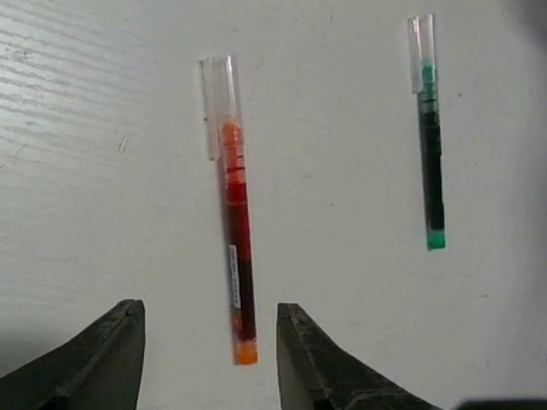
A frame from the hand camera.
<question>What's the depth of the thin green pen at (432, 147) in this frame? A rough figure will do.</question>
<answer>35 cm</answer>
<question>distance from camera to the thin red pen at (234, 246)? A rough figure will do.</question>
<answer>25 cm</answer>
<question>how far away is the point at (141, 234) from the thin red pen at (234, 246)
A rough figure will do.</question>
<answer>5 cm</answer>
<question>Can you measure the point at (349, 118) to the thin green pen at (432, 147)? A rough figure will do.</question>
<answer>7 cm</answer>
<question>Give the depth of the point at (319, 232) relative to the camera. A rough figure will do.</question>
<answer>30 cm</answer>
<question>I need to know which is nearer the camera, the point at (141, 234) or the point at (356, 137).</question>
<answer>the point at (141, 234)</answer>
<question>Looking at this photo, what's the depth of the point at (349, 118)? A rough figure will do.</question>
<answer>31 cm</answer>
